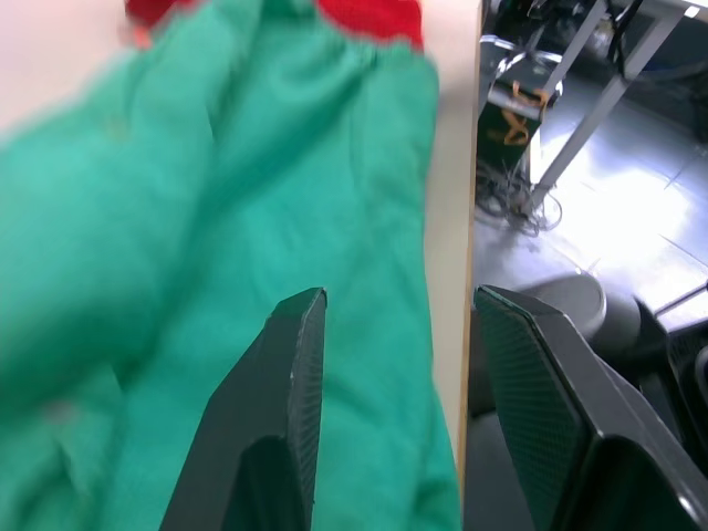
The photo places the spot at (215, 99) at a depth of 199 millimeters.
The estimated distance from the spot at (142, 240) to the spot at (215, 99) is 87 millimeters.
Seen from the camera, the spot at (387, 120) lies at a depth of 247 millimeters.
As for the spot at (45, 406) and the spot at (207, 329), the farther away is the spot at (207, 329).
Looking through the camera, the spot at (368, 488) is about 138 millimeters away.
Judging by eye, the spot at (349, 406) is 158 millimeters from the camera.
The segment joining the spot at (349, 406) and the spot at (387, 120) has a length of 161 millimeters.
